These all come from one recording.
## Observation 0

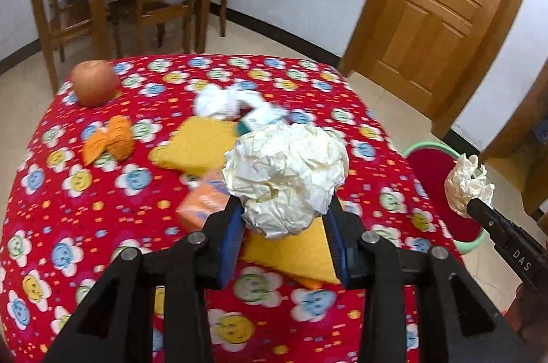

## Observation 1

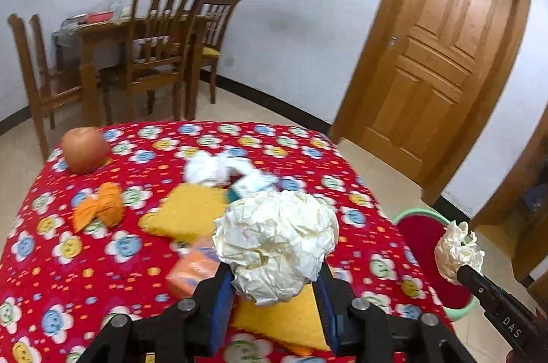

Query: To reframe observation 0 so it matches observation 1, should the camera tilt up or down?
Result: Up
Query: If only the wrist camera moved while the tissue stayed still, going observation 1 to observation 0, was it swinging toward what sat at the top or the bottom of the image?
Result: The bottom
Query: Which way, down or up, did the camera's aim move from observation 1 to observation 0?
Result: Down
